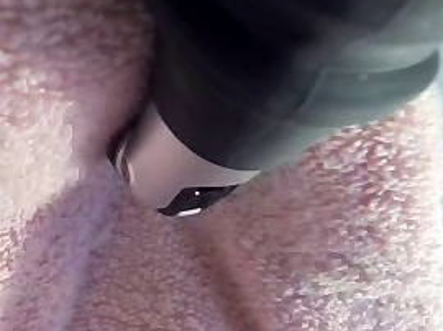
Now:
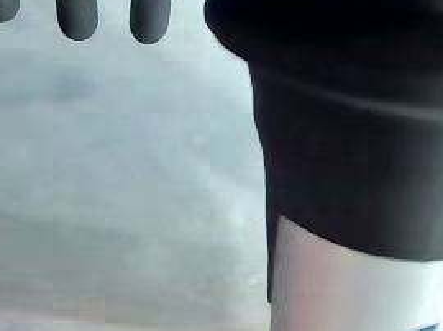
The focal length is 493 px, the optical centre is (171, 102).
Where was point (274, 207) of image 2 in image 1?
on the gripper
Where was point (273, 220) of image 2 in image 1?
on the gripper
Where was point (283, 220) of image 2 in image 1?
on the gripper
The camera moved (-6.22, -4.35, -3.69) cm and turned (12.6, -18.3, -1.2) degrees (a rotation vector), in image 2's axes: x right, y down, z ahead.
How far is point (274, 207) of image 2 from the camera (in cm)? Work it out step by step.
In image 1: it moves with the camera, so can't triangulate
Estimated depth ≈ 7.2 cm
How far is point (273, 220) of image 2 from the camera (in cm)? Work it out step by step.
In image 1: it moves with the camera, so can't triangulate
Estimated depth ≈ 7.3 cm
